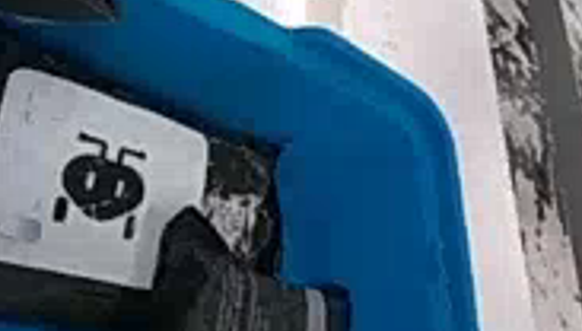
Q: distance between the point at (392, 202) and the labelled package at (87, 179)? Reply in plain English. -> Measured in 3D, the distance from the point at (392, 202) to the labelled package at (87, 179) is 11.9 cm.
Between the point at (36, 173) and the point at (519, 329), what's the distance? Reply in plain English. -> The straight-line distance between the point at (36, 173) and the point at (519, 329) is 30.7 cm.
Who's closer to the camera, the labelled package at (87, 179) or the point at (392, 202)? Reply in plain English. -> From the camera's viewpoint, the closer of the labelled package at (87, 179) and the point at (392, 202) is the labelled package at (87, 179).
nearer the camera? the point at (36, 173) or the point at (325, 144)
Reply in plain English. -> Looking at the point at (36, 173) and the point at (325, 144), what sits nearer the lens is the point at (36, 173).
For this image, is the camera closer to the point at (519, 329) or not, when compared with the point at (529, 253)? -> Yep
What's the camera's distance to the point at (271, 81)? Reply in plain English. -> Seen from the camera, the point at (271, 81) lies at a depth of 25.4 cm.
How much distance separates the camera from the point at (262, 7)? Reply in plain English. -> The distance between the lens and the point at (262, 7) is 35.5 cm.
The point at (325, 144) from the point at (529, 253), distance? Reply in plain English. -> As the crow flies, the point at (325, 144) to the point at (529, 253) is 180.2 cm.
